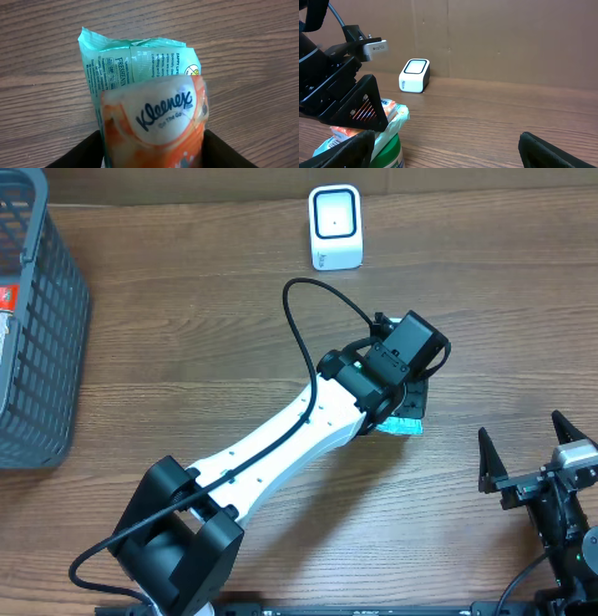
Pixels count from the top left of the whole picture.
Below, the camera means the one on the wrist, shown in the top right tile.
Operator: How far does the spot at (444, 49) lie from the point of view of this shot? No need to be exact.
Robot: approx. 61 centimeters
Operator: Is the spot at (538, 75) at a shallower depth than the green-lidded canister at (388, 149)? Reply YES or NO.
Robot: NO
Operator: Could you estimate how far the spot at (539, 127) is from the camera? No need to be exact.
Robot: approx. 36 centimeters
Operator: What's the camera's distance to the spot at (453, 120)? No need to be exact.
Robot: approx. 40 centimeters
